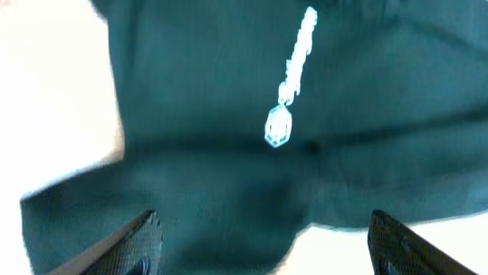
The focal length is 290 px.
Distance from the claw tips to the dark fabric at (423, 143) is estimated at 9.5 inches.
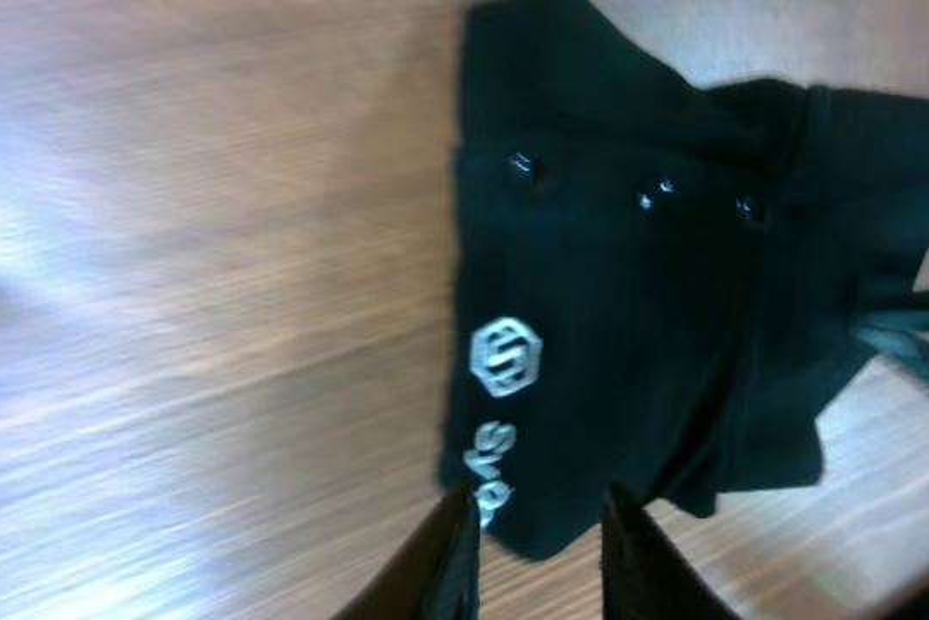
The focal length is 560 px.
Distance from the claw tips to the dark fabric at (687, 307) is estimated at 7.2 inches.
